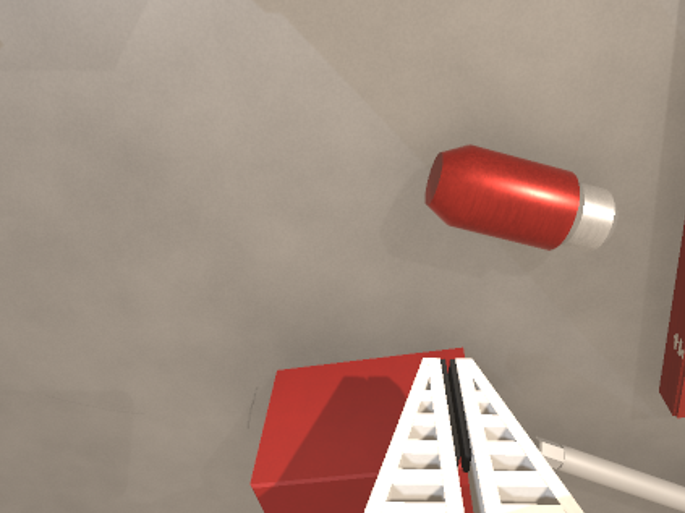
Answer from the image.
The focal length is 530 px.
The real-world distance between the box at (x=334, y=457) and the spot at (x=154, y=169) is approximately 0.10 m.
Seen from the camera, the box at (x=334, y=457) lies at a depth of 0.16 m.
From where the picture was taken, the plug at (x=519, y=199) is about 0.13 m away.
From the look of it, the spot at (x=175, y=18) is 0.13 m from the camera.
The depth gap between the spot at (x=382, y=55) and the farther spot at (x=133, y=402) is 0.08 m.
The camera is separated from the spot at (x=476, y=355) by 0.19 m.
When the spot at (x=541, y=13) and the spot at (x=154, y=169) are compared by camera distance, the farther is the spot at (x=154, y=169).
